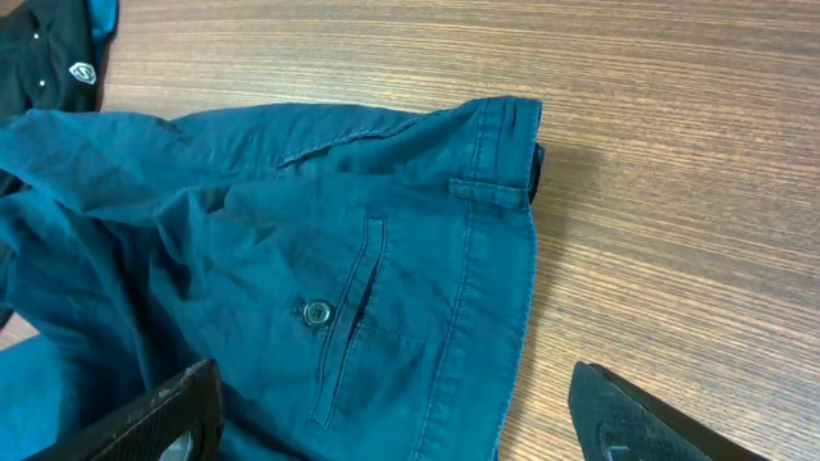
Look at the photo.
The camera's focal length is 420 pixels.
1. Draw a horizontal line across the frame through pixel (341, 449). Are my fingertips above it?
Yes.
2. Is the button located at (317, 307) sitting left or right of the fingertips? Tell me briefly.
Easy: left.
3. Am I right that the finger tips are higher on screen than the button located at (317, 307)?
No.
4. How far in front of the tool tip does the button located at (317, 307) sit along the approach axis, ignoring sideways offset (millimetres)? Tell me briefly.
It's 133 mm.
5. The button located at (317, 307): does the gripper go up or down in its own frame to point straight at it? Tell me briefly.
Move down.
